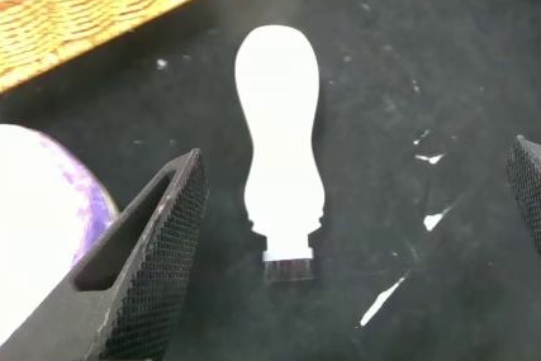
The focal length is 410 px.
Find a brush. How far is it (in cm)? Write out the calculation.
Location: (279, 136)
Opposite edges: (273, 25), (292, 280)
Span in pixels = √((292 - 273)² + (280 - 25)²) = 256 px
Actual span ≈ 14.9 cm
Distance from the camera = focal length × actual span / span in pixels = 410 × 14.9 / 256 = 23.9 cm
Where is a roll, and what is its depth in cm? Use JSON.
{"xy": [3, 237], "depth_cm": 10.6}
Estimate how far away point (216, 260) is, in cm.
22.4
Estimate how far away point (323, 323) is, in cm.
22.6
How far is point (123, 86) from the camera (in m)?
0.236
